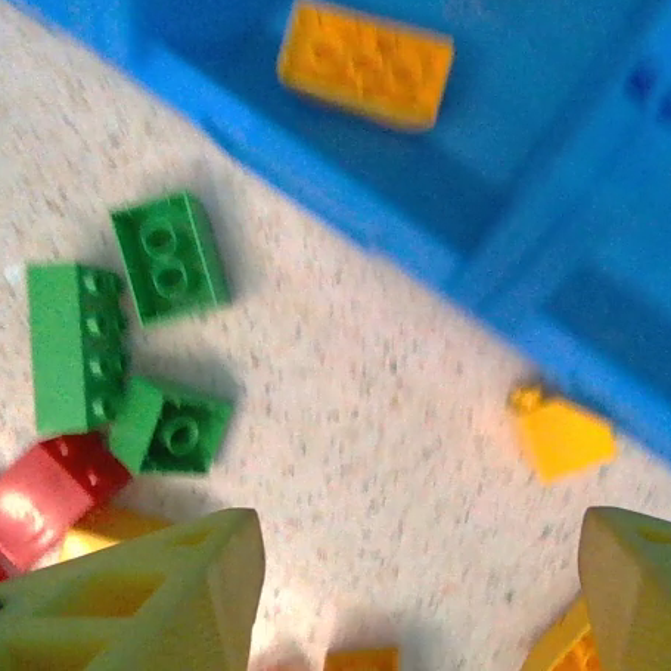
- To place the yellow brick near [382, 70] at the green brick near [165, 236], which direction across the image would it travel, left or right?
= left
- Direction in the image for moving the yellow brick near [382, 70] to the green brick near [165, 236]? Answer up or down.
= down
